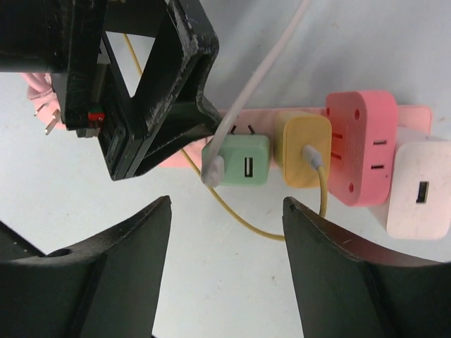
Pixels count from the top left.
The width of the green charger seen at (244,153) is 3 cm.
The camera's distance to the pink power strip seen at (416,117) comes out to 19 cm.
